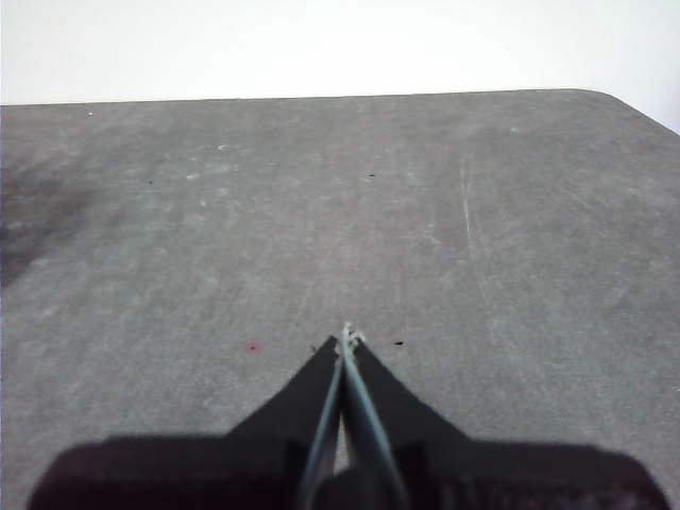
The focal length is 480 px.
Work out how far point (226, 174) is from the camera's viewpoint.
about 19.6in
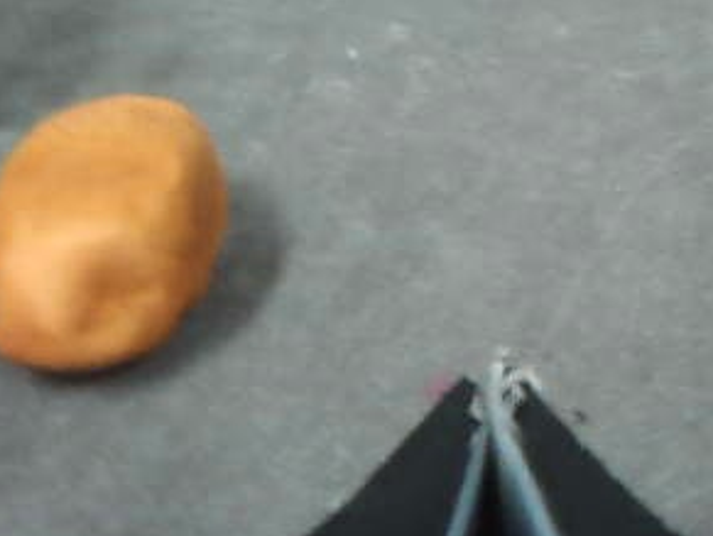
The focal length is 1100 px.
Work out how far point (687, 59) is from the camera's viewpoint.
about 17.6in
